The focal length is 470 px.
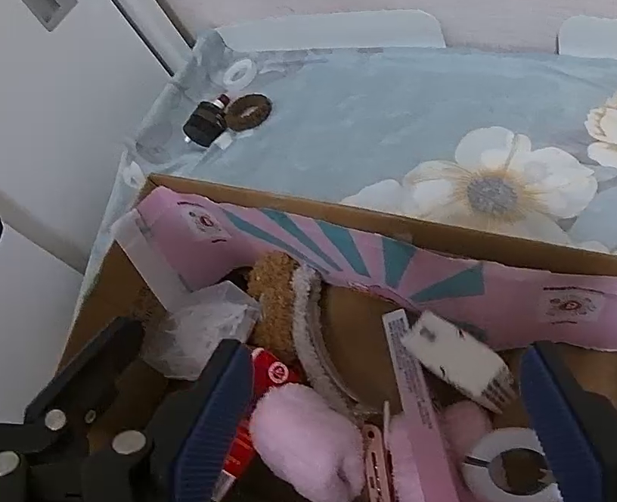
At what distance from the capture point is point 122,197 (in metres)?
0.441

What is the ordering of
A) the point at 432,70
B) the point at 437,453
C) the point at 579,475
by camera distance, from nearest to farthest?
the point at 579,475, the point at 437,453, the point at 432,70

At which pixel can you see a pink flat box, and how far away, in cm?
[424, 438], 20.1 cm

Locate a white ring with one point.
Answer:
(507, 469)

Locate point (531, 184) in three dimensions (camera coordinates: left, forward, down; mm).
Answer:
(-152, 288, -45)

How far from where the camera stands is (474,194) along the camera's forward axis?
0.304 metres

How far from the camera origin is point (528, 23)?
298 mm

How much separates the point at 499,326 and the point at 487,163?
142 mm

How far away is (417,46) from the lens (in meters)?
0.373

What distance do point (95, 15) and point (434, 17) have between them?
1.024 ft

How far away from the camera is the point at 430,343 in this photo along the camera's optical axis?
0.716 feet

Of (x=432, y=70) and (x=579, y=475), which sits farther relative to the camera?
(x=432, y=70)

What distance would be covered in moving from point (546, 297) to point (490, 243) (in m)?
0.040

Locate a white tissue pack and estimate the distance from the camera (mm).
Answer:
(454,351), 212 mm

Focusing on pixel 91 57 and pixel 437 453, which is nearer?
pixel 437 453

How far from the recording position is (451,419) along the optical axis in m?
0.210

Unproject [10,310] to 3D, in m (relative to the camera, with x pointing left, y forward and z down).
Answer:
(0.294, 0.381, 0.063)

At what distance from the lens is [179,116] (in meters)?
0.473

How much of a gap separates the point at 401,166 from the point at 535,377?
0.869 feet

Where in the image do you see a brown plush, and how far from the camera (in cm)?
[273,298], 26.3 cm

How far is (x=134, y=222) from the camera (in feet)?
0.898

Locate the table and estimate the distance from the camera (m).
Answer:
(534, 105), 0.311 m
